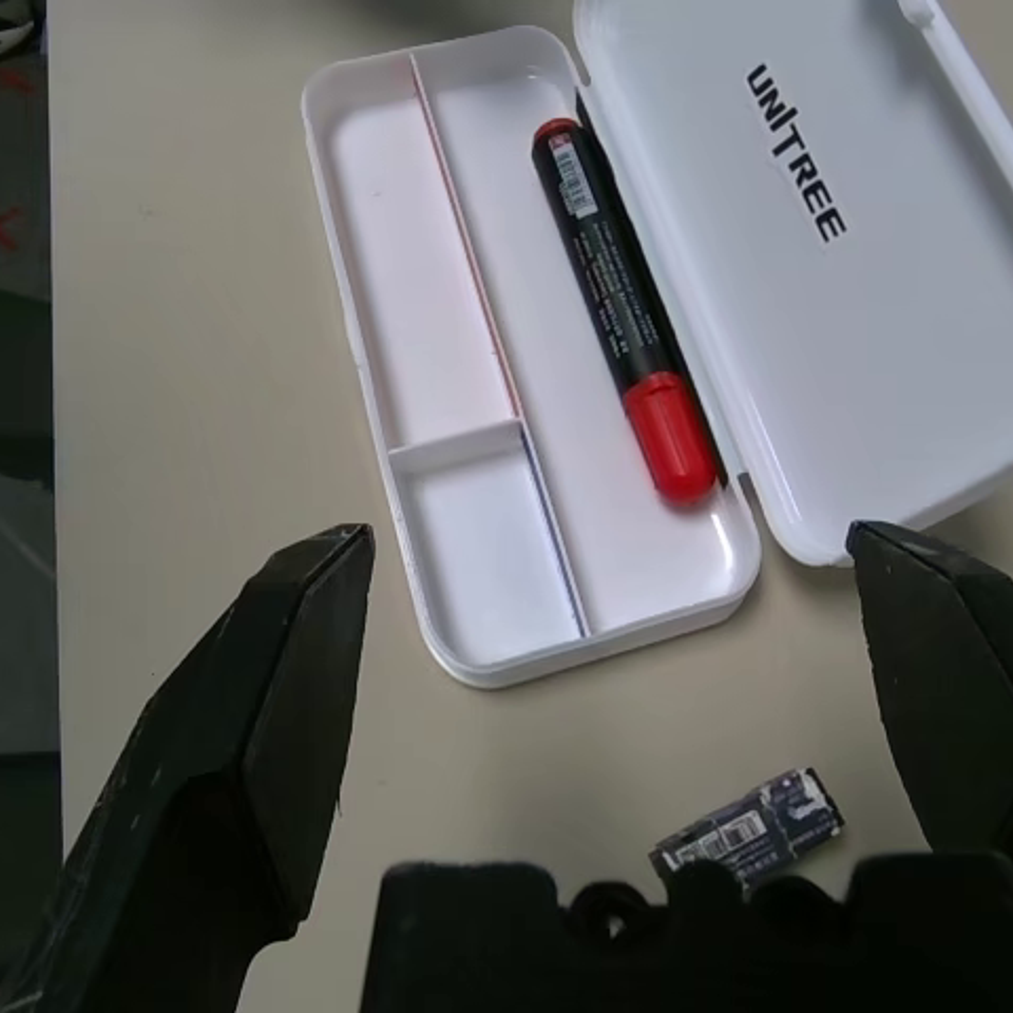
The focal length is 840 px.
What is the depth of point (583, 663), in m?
0.210
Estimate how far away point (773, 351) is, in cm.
21.0
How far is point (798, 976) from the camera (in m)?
0.053
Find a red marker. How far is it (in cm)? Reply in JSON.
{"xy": [617, 296], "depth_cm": 22.9}
